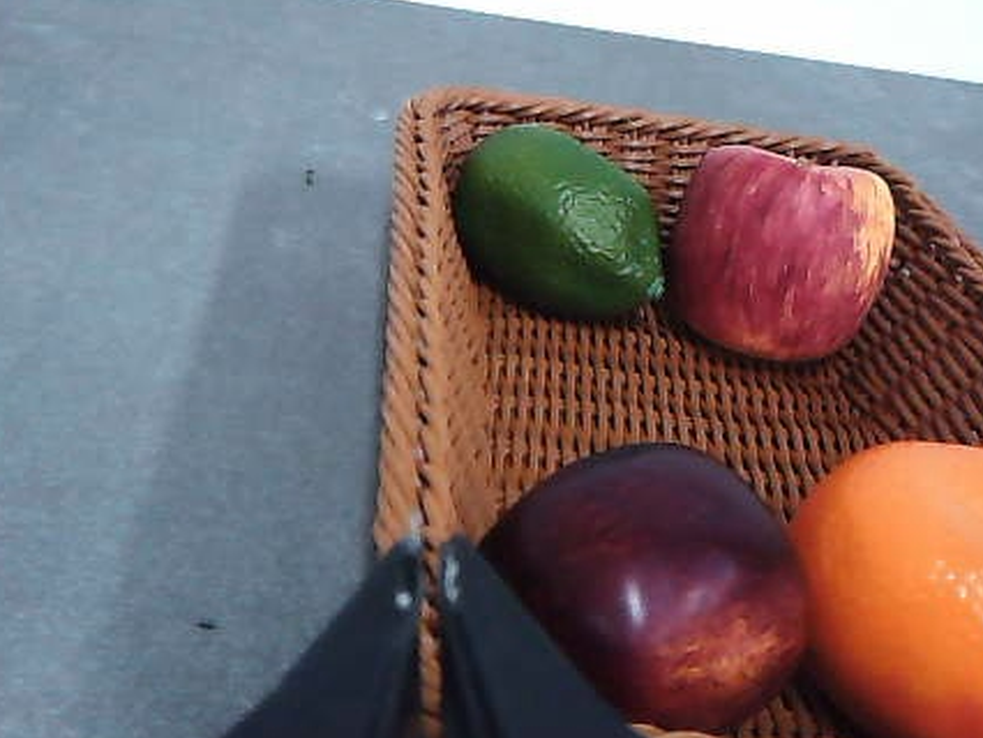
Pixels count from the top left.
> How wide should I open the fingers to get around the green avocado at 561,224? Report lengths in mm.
57 millimeters
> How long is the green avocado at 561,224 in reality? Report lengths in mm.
83 millimeters
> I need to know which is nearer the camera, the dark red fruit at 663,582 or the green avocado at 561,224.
The dark red fruit
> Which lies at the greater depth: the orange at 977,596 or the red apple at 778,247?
The red apple
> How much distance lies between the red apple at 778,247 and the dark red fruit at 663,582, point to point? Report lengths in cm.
16.5 centimeters
